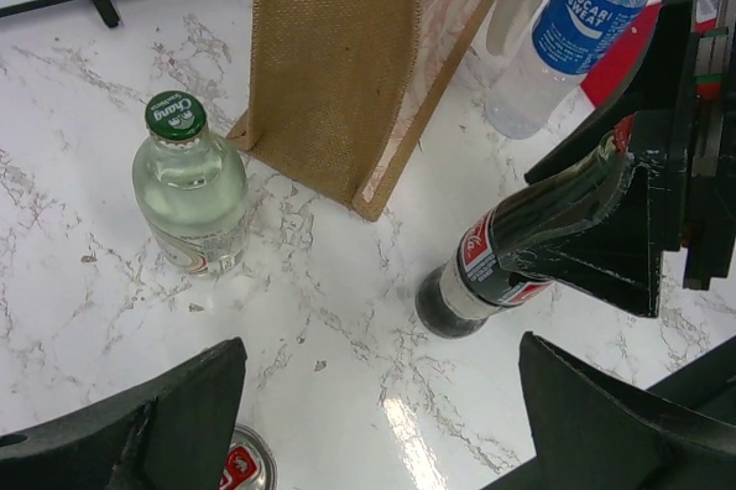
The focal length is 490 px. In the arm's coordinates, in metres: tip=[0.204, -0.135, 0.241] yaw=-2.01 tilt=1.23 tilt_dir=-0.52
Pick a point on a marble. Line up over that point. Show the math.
Marble: at (387, 420)
Spot straight below the gripper: (310, 414)
Gap right in the image ≈ 0.060 m
Gap up in the image ≈ -0.003 m
Image right, in the arm's axes = (cos(yaw), sin(yaw)) = (cos(-2.01), sin(-2.01)) = (-0.425, -0.905)
Image up, in the arm's axes = (-sin(yaw), cos(yaw)) = (0.905, -0.425)
Move = gap right * image right + gap up * image up = 0.060 * (-0.425, -0.905) + (-0.003) * (0.905, -0.425) = (-0.028, -0.053) m
Goal = tip + move = (0.204, -0.135) + (-0.028, -0.053) = (0.176, -0.188) m
Distance to move = sqrt((-0.028)^2 + (-0.053)^2) = 0.060 m
Lined up before moving (within 0.02 m)? 0.060 >= 0.02, so no
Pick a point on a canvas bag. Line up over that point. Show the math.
Canvas bag: at (351, 71)
Spot straight below the gripper: (310, 414)
Gap right in the image ≈ 0.003 m
Gap up in the image ≈ 0.200 m
Image right, in the arm's axes = (cos(yaw), sin(yaw)) = (cos(-2.01), sin(-2.01)) = (-0.425, -0.905)
Image up, in the arm's axes = (-sin(yaw), cos(yaw)) = (0.905, -0.425)
Move = gap right * image right + gap up * image up = 0.003 * (-0.425, -0.905) + 0.200 * (0.905, -0.425) = (0.180, -0.088) m
Goal = tip + move = (0.204, -0.135) + (0.180, -0.088) = (0.384, -0.223) m
Distance to move = sqrt(0.180^2 + (-0.088)^2) = 0.200 m
Lined up before moving (within 0.02 m)? 0.200 >= 0.02, so no
